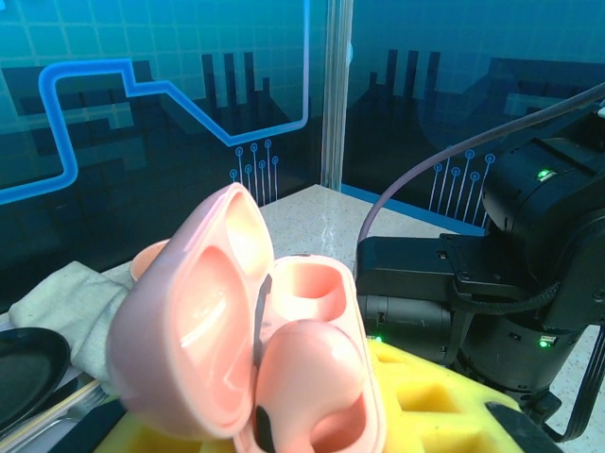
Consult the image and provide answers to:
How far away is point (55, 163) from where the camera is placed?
0.475 metres

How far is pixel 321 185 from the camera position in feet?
2.992

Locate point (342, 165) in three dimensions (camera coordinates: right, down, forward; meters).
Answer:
(0.097, -0.146, 0.891)

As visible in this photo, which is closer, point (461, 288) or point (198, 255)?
point (198, 255)

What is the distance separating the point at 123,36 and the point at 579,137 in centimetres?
53.1

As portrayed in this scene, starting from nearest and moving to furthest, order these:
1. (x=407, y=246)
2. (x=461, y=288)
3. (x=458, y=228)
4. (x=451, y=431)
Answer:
(x=451, y=431)
(x=461, y=288)
(x=407, y=246)
(x=458, y=228)

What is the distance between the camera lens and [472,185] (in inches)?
27.54

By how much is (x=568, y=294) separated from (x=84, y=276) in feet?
1.672

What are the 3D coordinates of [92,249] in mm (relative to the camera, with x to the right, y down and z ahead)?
(-314, 35, 545)

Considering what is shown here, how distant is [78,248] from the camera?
531mm

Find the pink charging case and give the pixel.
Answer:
[190,330]

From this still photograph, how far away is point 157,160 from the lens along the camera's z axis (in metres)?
0.579

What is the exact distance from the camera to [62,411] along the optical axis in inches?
13.56

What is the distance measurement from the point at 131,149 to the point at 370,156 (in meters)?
0.503

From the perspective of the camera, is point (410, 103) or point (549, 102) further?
point (410, 103)

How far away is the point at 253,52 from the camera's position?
2.125 feet

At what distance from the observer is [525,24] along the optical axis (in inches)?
22.09

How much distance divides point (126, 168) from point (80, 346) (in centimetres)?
26.7
